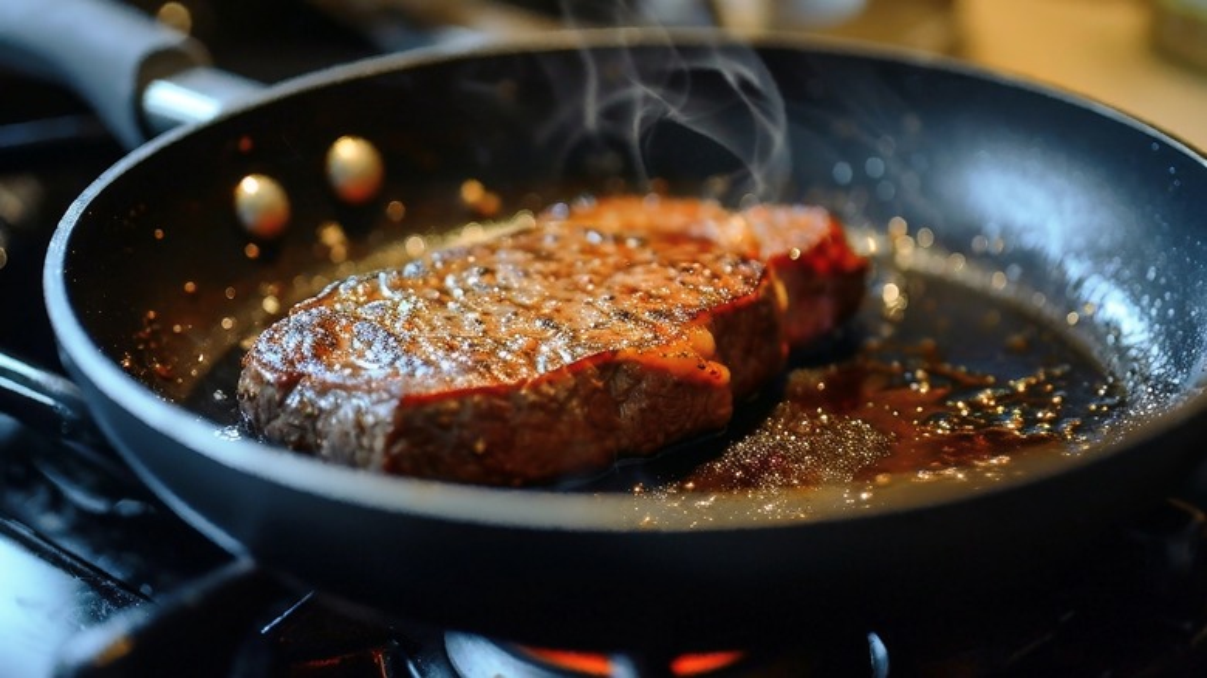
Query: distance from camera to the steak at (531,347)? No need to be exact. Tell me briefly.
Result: From the viewpoint of this photo, the steak at (531,347) is 380 millimetres away.
